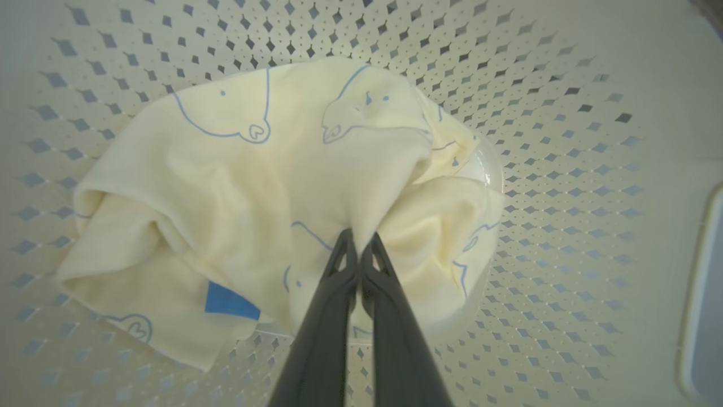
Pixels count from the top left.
[request] Find the distance between the clothes at (226, 186) and the camera. Roughly is fine.
[reply] Approximately 16 centimetres.
[request] Say the depth of the point at (228, 195). Roughly is fine.
[reply] The depth is 16 centimetres.
[request] Would you say the point at (640, 348) sits under 20 centimetres away from the camera? Return a boolean.
[reply] True
[request] Which of these two is further from the camera: the point at (264, 230), the point at (601, 37)?
[reply] It's the point at (264, 230).
